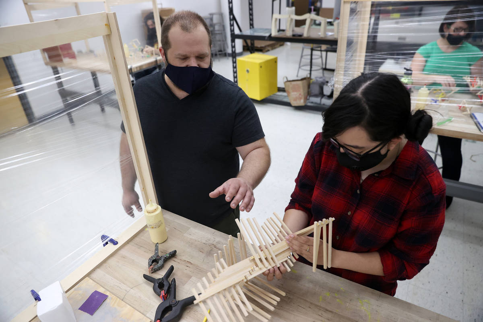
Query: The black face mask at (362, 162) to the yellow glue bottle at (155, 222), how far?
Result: 24.2 inches
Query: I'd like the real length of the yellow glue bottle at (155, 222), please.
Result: 5.3 inches
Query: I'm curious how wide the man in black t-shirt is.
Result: 19.3 inches
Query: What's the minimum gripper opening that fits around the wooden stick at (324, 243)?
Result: 0.4 inches
